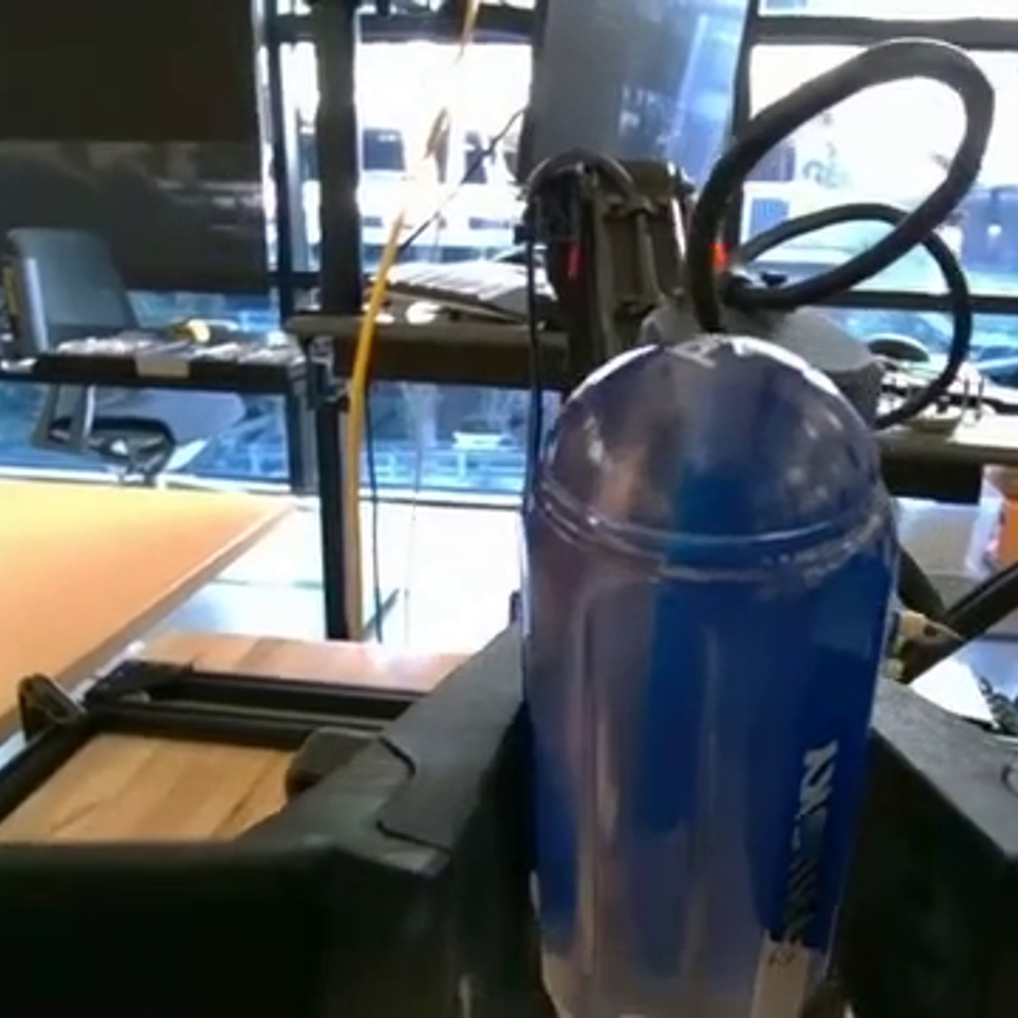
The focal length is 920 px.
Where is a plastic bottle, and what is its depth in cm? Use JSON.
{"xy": [716, 623], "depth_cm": 6.8}
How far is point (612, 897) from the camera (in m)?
0.08
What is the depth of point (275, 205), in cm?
326.4
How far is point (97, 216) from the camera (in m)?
3.32
